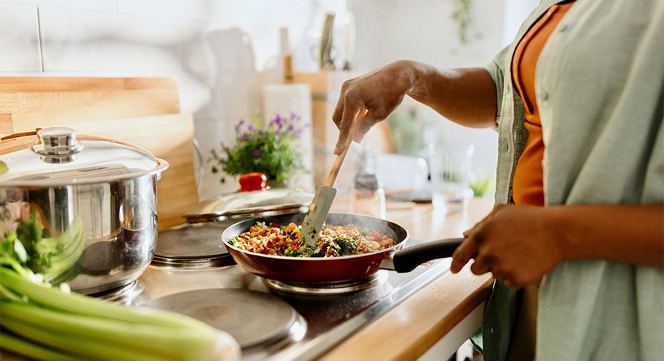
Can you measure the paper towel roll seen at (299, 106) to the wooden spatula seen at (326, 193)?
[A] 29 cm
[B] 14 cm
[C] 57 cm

C

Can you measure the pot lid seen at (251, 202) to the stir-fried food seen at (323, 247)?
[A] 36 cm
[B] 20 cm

B

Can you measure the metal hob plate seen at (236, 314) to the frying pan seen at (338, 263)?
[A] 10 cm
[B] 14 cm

B

